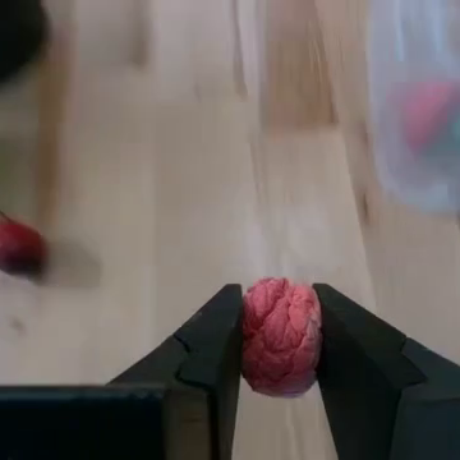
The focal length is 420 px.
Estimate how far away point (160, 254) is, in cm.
16.8
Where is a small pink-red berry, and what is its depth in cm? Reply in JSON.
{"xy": [280, 335], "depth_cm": 8.7}
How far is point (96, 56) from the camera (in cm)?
20.6
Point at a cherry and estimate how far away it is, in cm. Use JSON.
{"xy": [17, 247], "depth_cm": 15.5}
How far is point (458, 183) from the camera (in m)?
0.182
